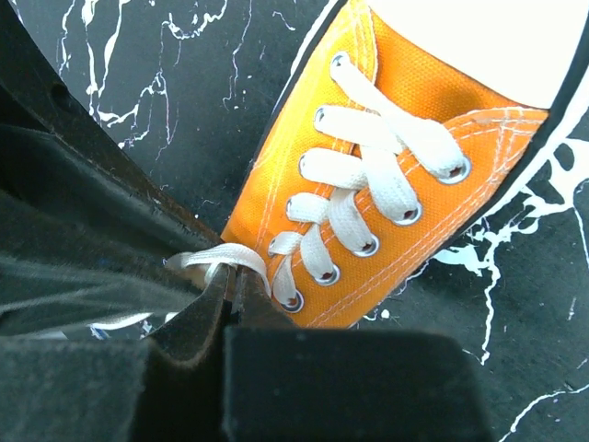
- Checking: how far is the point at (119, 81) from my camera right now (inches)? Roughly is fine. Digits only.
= 9
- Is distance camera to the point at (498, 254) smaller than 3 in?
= no
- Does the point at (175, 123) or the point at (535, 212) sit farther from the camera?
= point at (175, 123)
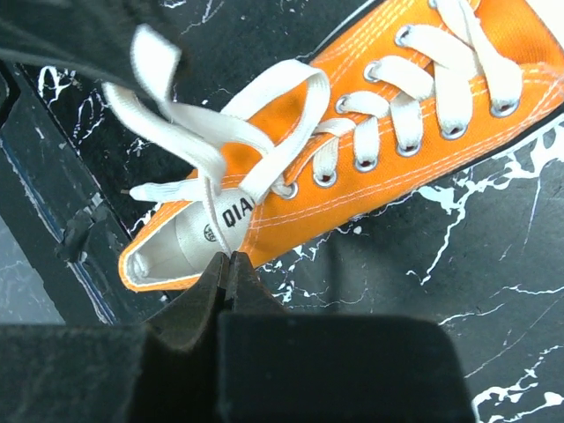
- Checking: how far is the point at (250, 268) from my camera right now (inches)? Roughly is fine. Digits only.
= 5
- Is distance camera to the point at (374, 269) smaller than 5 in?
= no
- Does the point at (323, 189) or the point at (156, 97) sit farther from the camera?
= point at (323, 189)
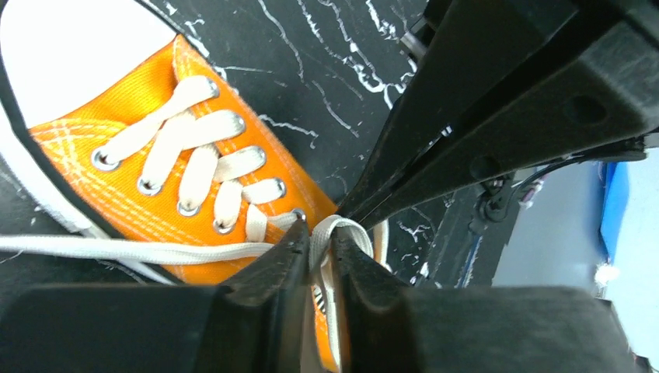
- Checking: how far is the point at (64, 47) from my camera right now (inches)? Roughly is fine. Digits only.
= 4
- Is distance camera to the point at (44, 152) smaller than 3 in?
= no
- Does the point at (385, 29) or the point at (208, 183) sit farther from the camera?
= point at (385, 29)
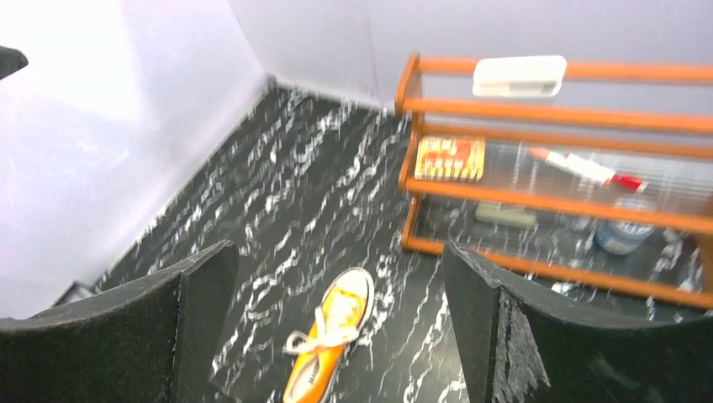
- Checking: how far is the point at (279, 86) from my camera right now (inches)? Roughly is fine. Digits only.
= 42
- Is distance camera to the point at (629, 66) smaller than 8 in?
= no
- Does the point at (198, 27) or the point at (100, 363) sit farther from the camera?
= point at (198, 27)
